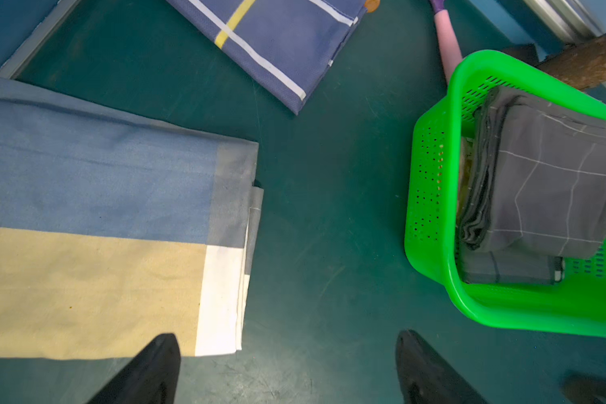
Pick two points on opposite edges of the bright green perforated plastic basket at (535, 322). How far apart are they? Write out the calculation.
Physical size ≈ 26.2 cm
Edge pixels: (530, 330), (553, 78)
Size in the image = √((553 - 530)² + (330 - 78)²) = 253 px
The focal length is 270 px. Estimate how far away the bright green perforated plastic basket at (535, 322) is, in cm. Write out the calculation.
Distance from the camera = focal length × physical size / size in the image = 270 × 26.2 / 253 = 28.0 cm
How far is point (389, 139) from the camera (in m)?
0.344
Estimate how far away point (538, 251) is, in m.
0.348
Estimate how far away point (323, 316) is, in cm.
29.6
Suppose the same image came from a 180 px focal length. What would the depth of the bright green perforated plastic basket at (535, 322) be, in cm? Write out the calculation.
Distance from the camera = focal length × physical size / size in the image = 180 × 26.2 / 253 = 18.6 cm
